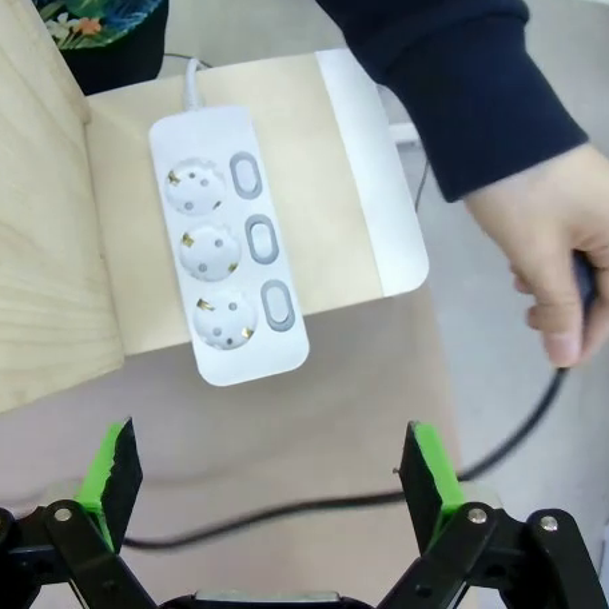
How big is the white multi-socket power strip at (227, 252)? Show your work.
Physical size ≈ 17.6 cm
Edge pixels: (192, 110), (259, 377)
Size in the image = √((259 − 192)² + (377 − 110)²) = 275 px
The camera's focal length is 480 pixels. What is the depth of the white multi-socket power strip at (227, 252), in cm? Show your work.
Distance = focal length × physical size ÷ size in the image = 480 × 17.6 ÷ 275 = 30.7 cm
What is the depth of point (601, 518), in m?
1.313
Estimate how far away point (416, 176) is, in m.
1.355
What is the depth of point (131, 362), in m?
0.376
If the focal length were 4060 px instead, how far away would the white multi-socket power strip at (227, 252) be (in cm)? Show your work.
Distance = focal length × physical size ÷ size in the image = 4060 × 17.6 ÷ 275 = 259.8 cm
